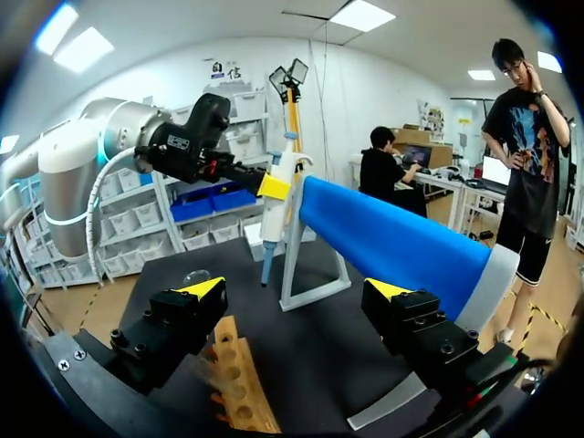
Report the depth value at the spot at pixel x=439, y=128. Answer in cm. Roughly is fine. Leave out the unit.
333

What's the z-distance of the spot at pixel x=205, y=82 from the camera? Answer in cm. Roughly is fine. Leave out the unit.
171

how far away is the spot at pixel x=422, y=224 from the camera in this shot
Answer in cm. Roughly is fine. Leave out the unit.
11

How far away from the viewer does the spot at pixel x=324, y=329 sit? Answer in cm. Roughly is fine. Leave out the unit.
31

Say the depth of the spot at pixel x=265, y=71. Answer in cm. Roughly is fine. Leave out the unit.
191

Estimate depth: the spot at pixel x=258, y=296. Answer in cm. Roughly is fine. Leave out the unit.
42

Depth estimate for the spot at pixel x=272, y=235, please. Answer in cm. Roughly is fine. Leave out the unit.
26

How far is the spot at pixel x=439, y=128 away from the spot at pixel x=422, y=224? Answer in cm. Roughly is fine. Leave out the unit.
507

